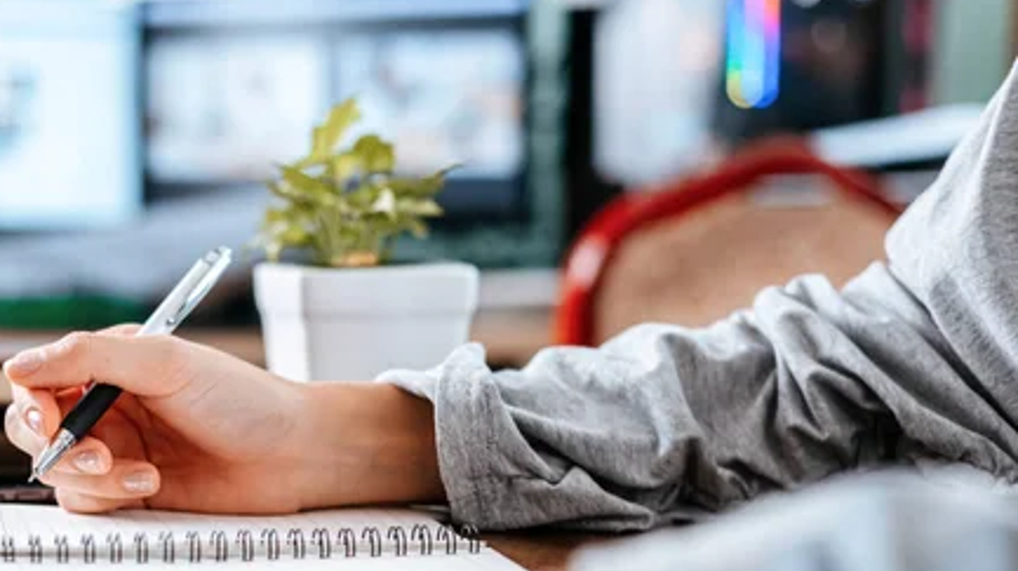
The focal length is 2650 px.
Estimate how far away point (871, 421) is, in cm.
103.6
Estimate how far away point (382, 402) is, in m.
1.063
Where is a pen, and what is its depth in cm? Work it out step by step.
Pixel: (151, 327)
Opposite edges: (29, 480), (226, 247)
Size in pixels = √((226 − 29)² + (480 − 247)²) = 305 px
True size ≈ 12.4 cm
Distance = focal length × true size / size in pixels = 2650 × 12.4 / 305 = 107.7 cm
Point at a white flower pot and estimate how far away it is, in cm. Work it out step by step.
Pixel: (363, 318)
Opposite edges: (264, 325), (473, 308)
Size in pixels = √((473 − 264)² + (325 − 308)²) = 210 px
True size ≈ 9.4 cm
Distance = focal length × true size / size in pixels = 2650 × 9.4 / 210 = 118.6 cm
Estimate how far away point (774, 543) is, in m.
0.649
